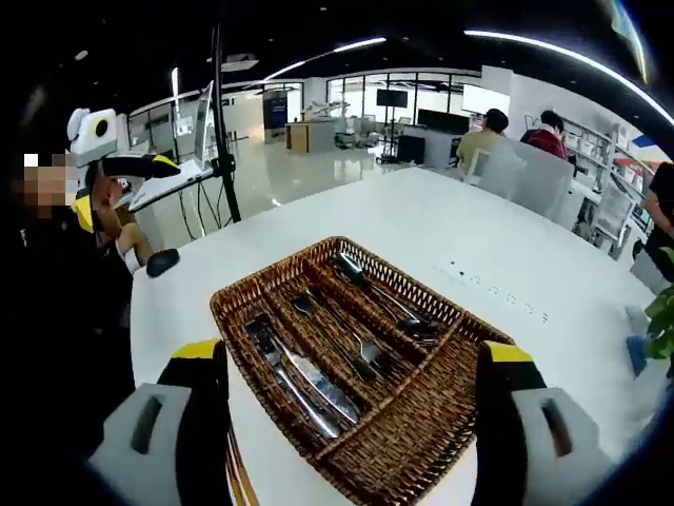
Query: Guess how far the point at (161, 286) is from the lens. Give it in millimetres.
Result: 344 millimetres
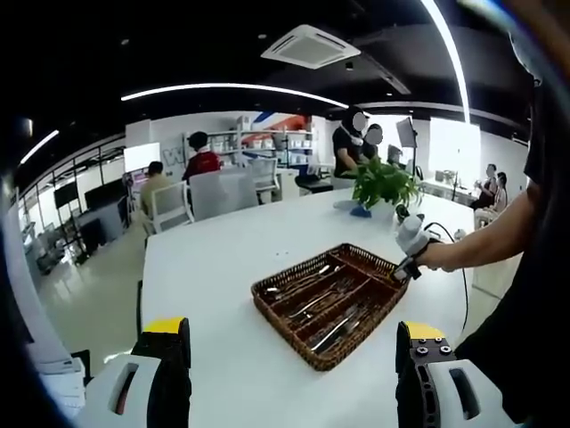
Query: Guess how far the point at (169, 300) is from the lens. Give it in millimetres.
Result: 399 millimetres
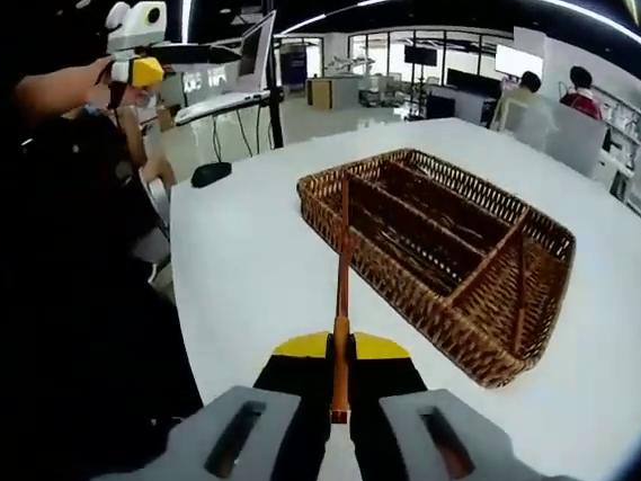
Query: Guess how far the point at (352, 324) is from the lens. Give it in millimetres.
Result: 212 millimetres
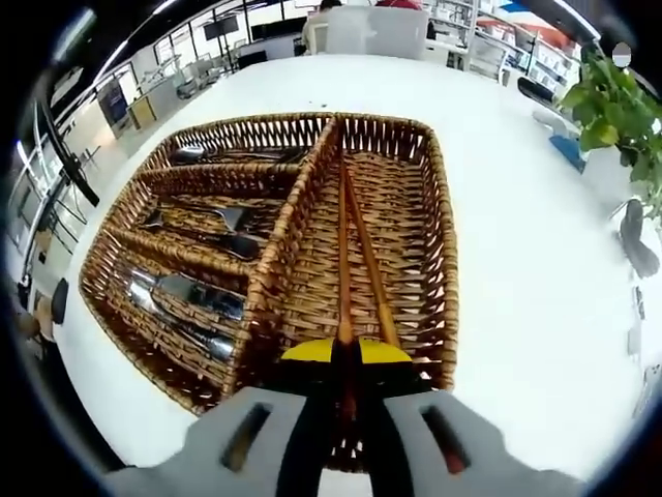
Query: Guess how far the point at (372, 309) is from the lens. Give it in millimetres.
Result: 136 millimetres
